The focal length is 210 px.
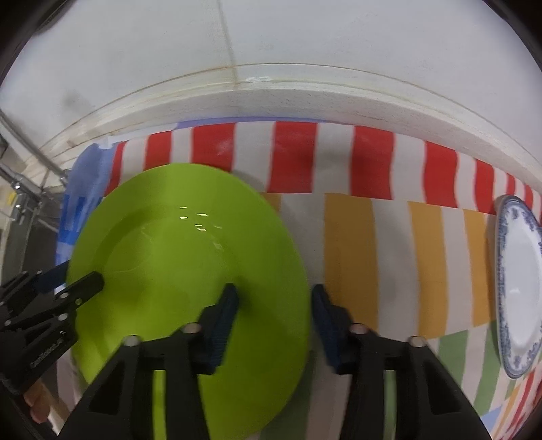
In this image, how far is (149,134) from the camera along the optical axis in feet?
0.588

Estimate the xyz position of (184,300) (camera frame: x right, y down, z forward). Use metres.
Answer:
(-0.061, 0.046, 0.128)

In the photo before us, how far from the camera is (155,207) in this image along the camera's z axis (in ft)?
0.489

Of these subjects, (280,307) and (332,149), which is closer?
(280,307)

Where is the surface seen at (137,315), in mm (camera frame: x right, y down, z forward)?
(-104, 63, 125)

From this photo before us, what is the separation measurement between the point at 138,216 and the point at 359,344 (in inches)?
7.05

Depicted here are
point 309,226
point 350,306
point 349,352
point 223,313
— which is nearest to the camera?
point 349,352

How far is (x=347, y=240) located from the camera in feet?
0.446

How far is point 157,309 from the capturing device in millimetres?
126

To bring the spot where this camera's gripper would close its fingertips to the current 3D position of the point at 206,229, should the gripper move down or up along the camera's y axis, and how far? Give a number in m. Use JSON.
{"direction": "up", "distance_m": 0.039}

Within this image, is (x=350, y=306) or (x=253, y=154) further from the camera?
(x=253, y=154)

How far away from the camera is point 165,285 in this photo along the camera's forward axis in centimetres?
13.3

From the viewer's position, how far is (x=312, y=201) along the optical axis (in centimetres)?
14.8

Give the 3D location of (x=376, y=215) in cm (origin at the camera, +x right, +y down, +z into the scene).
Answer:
(7.6, -1.3, 14.1)

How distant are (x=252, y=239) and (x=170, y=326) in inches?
3.33

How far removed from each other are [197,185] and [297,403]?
16.5cm

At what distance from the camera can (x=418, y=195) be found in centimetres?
14.3

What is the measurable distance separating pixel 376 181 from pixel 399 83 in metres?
0.097

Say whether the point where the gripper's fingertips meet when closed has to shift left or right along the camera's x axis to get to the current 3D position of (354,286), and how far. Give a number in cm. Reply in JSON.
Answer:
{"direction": "right", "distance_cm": 5.1}

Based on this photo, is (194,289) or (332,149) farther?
(332,149)

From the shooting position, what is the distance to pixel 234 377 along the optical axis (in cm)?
10.0

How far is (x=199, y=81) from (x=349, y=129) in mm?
143

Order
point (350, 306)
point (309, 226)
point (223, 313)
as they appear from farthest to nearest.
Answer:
point (309, 226)
point (350, 306)
point (223, 313)

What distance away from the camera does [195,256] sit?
0.452ft

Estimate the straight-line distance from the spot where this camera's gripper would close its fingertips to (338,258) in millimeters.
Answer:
46

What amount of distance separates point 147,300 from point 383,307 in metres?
0.167

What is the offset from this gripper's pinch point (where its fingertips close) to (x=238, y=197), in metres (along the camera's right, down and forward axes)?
(-0.025, -0.060, 0.005)
